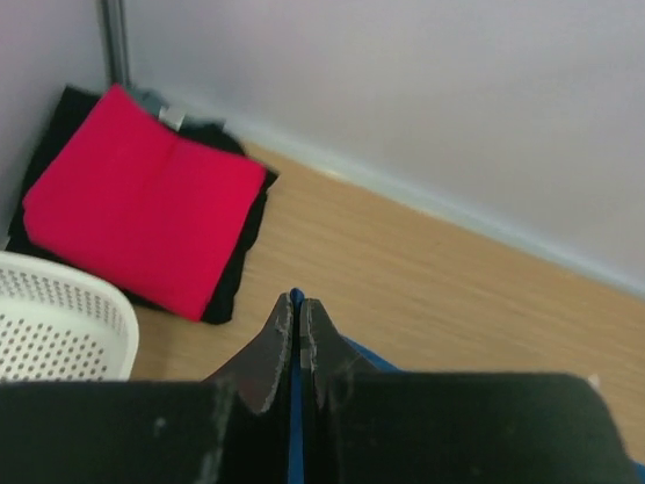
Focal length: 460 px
Input: Estimate depth: the surface at (146, 166).
Output: 56.4 cm
Input: Any idea how far the surface at (201, 76) is from the surface at (332, 303)?
Output: 39.4 cm
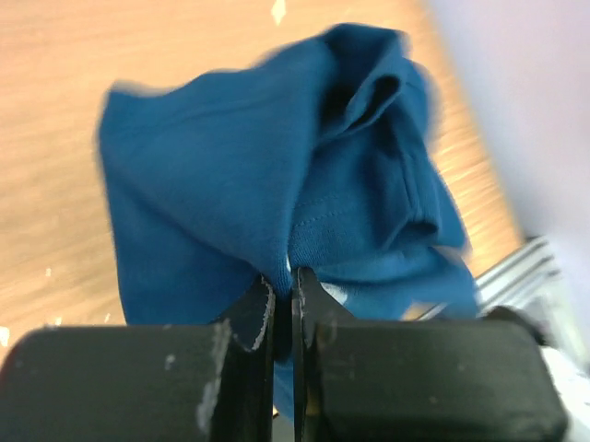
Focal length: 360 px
Input: Estimate depth: the surface at (388, 281).
Output: 18.5 cm
Input: Any idea how far the surface at (519, 128) is from the surface at (388, 281)?
Output: 59.4 cm
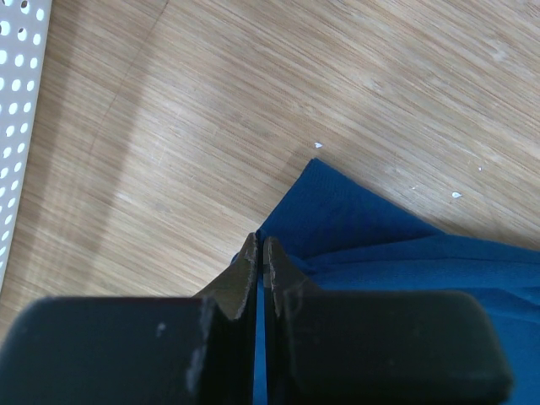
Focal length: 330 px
Input: Estimate depth: the surface at (193, 264).
Output: 20.7 cm
Input: Any idea how far the surface at (303, 67) is from the surface at (74, 40)?
Output: 12.1 cm
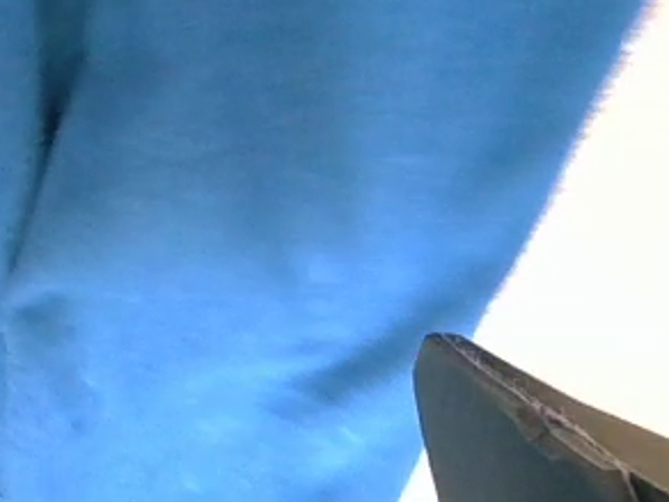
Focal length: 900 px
Input: Estimate depth: the surface at (418, 493).
Output: 23.8 cm
Input: Any idea how far the surface at (108, 498) is from the surface at (342, 393)?
Output: 6.3 cm
